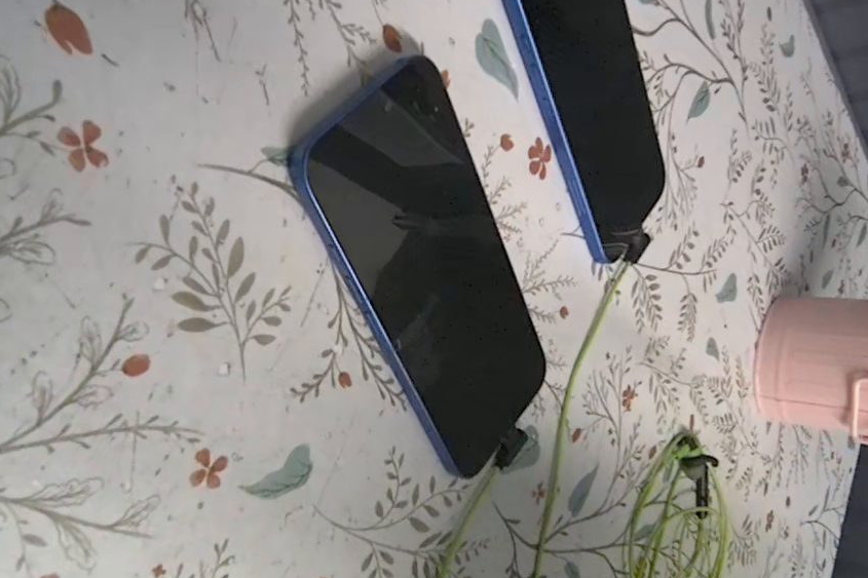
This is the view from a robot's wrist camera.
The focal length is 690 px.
How much length does the blue-edged phone at column 384, row 176 have (cm)? Answer: approx. 14.7 centimeters
What's the depth to the blue-edged phone at column 384, row 176 (cm)? Answer: approx. 23.9 centimeters
